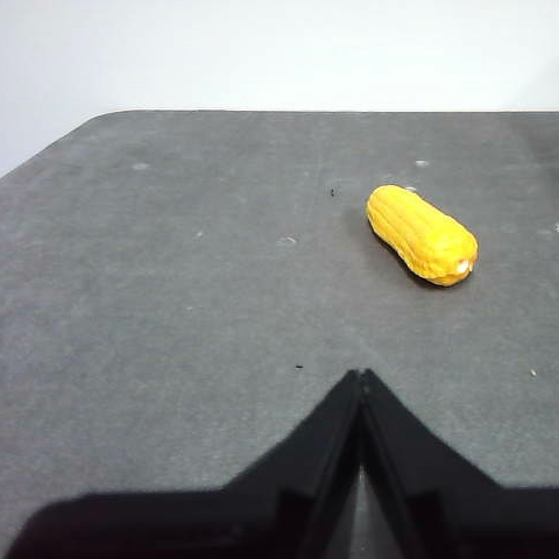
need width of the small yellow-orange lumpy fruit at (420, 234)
About 4.8 cm.
